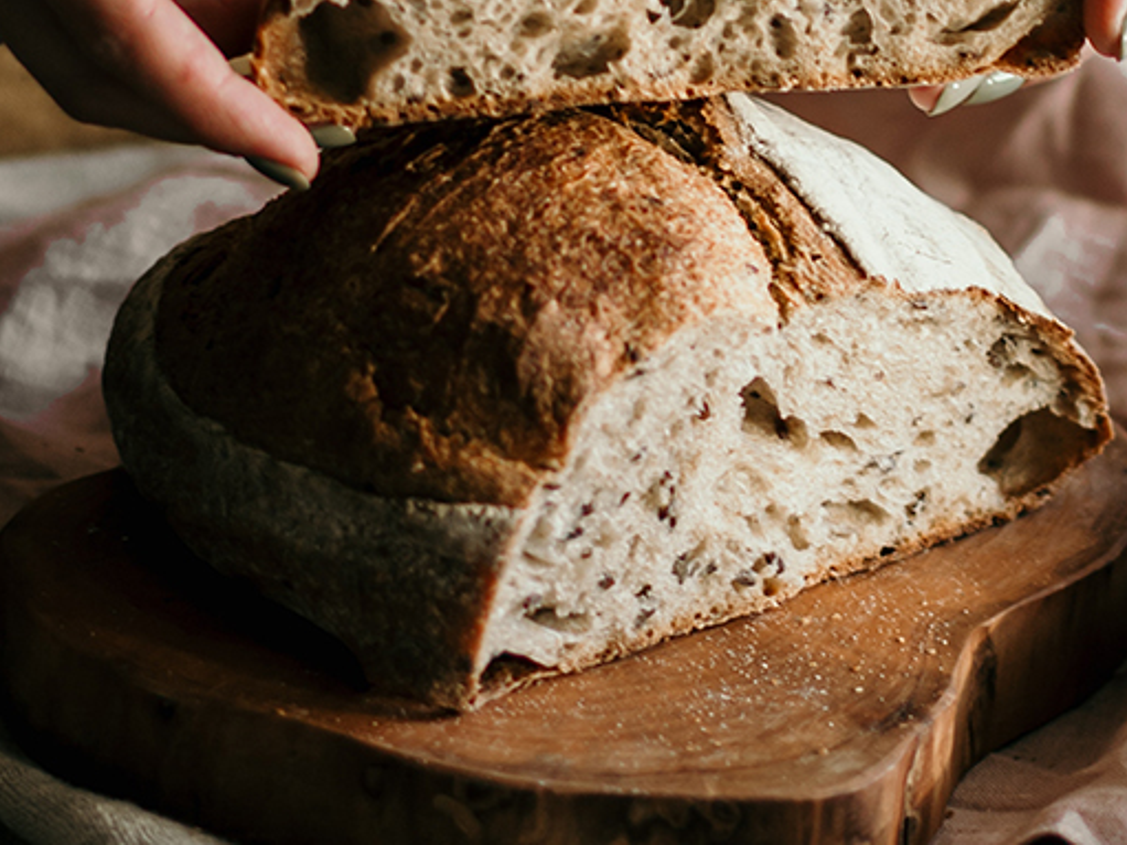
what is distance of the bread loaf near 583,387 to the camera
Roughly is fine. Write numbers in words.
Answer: Forty-six centimetres.
